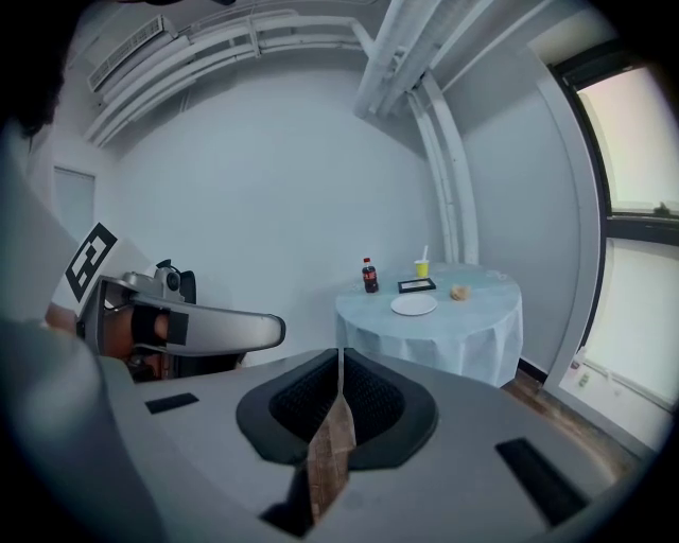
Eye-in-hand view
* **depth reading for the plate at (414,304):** 20.4 in
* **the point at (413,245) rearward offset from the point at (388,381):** 46.0 in
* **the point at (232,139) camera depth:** 35.2 in
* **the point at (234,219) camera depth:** 40.4 in
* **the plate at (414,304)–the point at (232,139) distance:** 63.7 in
